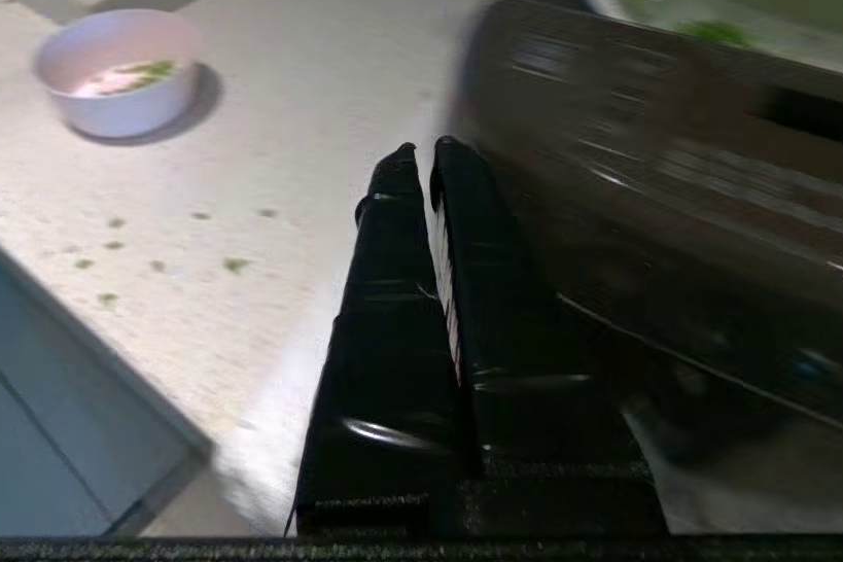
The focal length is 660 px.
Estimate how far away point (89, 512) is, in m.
0.893
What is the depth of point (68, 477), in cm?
83.3
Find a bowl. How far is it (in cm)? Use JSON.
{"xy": [131, 35], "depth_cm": 52.9}
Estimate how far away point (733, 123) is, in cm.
18.1
